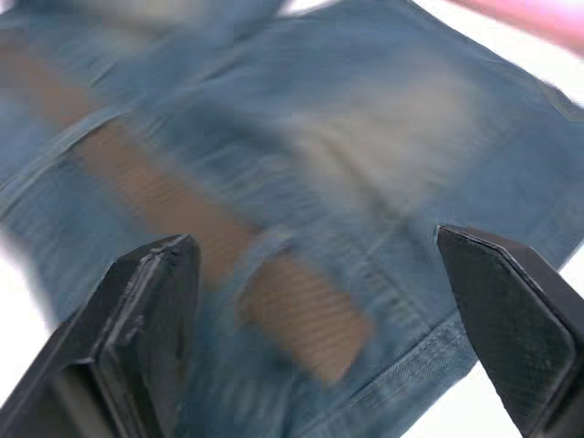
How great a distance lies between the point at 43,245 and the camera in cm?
21.4

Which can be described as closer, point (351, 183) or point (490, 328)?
point (490, 328)

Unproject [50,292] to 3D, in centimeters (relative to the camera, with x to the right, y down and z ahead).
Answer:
(-13.6, 4.3, 20.0)

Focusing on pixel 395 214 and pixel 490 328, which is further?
pixel 395 214

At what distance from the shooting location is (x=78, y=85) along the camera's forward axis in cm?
29.8

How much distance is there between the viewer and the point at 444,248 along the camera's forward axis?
9.9 cm

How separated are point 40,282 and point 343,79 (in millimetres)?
236

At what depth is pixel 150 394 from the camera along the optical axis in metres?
0.063

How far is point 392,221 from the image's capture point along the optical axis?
19.8 centimetres

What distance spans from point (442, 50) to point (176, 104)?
206mm

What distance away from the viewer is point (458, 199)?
0.208 meters

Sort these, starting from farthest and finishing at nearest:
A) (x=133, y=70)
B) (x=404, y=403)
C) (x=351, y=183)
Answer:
1. (x=133, y=70)
2. (x=351, y=183)
3. (x=404, y=403)

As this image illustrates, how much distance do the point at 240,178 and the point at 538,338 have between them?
0.598 feet

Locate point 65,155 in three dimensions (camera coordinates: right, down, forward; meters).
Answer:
(-0.160, -0.042, 0.250)

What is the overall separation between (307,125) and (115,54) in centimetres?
20.1

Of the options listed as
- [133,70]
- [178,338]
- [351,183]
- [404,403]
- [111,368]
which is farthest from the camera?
[133,70]

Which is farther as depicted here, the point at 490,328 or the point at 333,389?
the point at 333,389

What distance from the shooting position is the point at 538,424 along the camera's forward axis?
64 mm

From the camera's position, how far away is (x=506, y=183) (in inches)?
8.49

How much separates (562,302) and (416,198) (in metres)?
0.148

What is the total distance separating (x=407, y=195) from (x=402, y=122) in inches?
2.27

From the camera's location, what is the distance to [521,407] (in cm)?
6.9

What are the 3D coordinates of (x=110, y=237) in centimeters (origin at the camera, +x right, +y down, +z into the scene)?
(-10.6, 1.3, 20.9)
